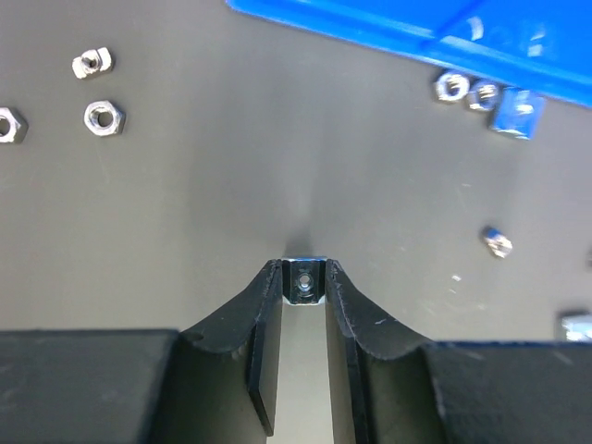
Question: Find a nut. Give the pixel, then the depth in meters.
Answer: (302, 284), 0.149 meters

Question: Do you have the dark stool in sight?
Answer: No.

